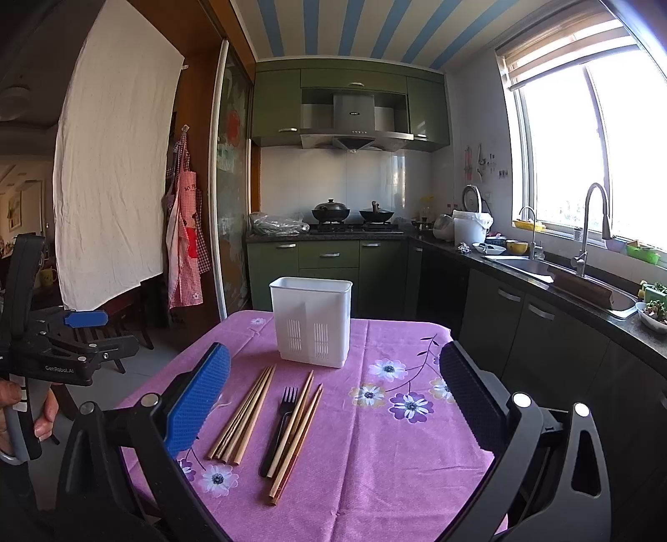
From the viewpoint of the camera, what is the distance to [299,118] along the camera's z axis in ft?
5.947

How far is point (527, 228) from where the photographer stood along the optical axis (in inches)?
47.98

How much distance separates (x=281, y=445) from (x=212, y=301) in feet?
4.212

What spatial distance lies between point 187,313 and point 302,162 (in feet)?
5.480

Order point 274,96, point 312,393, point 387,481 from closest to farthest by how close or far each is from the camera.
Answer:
point 387,481 < point 312,393 < point 274,96

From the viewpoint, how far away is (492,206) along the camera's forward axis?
1.570 metres

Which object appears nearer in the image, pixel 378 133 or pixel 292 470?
pixel 292 470

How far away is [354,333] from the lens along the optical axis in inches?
23.60

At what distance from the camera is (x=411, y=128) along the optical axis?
6.126 feet

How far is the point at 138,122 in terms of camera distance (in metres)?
0.814

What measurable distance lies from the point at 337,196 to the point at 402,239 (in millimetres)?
787

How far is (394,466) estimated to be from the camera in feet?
0.805

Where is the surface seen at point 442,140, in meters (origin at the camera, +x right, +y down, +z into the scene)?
(0.991, -1.197, 1.901)

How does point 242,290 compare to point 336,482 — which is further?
point 242,290

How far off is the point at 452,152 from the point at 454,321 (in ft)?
5.055

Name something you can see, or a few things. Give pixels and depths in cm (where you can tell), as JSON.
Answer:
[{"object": "black fork", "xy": [278, 430], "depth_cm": 30.7}, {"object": "white sheet", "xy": [112, 167]}, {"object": "white slotted utensil holder", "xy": [312, 321], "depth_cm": 44.5}]

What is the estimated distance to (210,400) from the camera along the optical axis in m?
0.091

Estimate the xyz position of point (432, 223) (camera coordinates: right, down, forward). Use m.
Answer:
(0.896, -0.458, 2.135)
